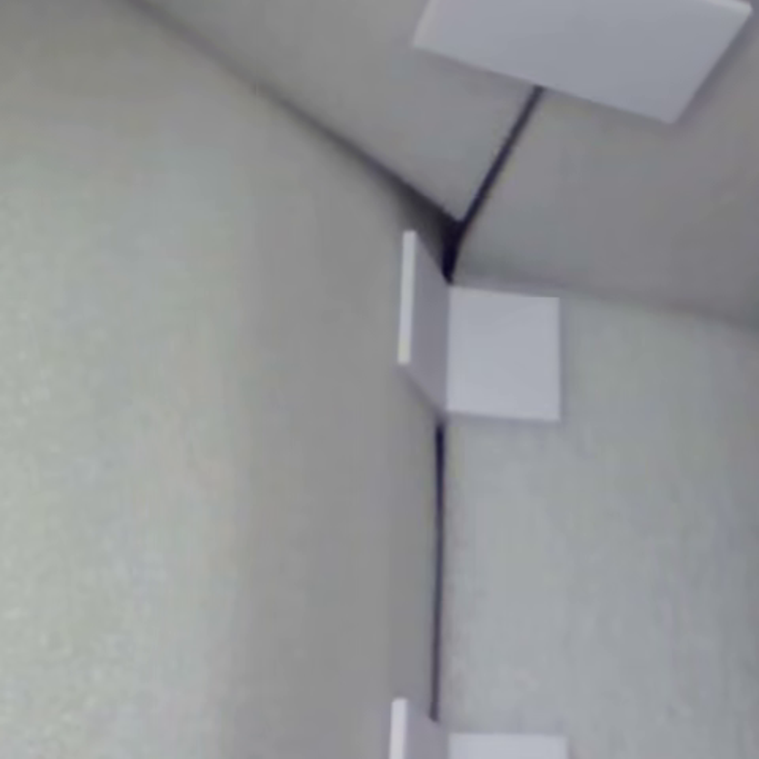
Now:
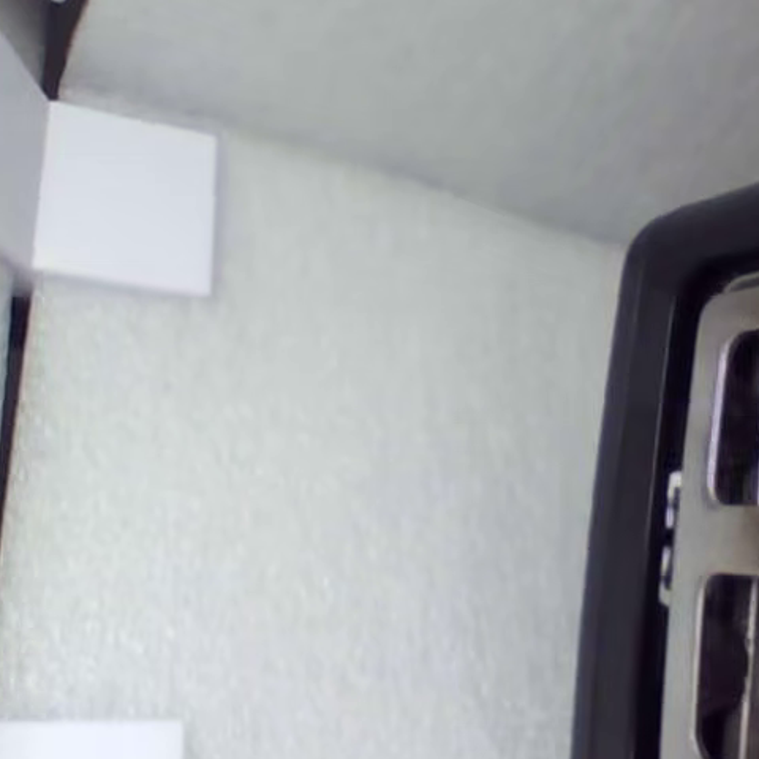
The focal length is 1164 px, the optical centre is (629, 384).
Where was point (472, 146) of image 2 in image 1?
[743, 289]
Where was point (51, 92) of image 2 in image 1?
[449, 280]
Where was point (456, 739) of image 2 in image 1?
[754, 755]
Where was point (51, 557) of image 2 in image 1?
[474, 617]
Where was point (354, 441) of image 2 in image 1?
[666, 526]
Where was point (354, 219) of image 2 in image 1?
[656, 351]
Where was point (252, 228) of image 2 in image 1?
[584, 366]
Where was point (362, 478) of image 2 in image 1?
[674, 554]
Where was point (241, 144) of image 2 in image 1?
[575, 302]
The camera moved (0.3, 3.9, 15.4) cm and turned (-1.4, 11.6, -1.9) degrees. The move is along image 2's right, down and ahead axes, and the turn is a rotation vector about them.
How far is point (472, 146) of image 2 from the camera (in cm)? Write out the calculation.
Same point in image 1: (743, 289)
Lens distortion: small
Corrected for the turn = (743, 289) rotated by (1.4, -11.6, 1.9) degrees = (510, 260)
Parallax in y = 260 − 146 = 114 px
Pixels from centre = 260 − 384 = -124 px
Depth = (focal length × move down − pixels from centre × move ahead) / parallax = (1164 × 3.9 − (-124) × 15.4) / 114 = (4539.6 − (-1909.6)) / 114 = 6449.2 / 114 = 56.6 cm
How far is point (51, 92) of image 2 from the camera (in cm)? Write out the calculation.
Same point in image 1: (449, 280)
Lens distortion: too large to triangulate
Estimated depth ≈ 50.2 cm
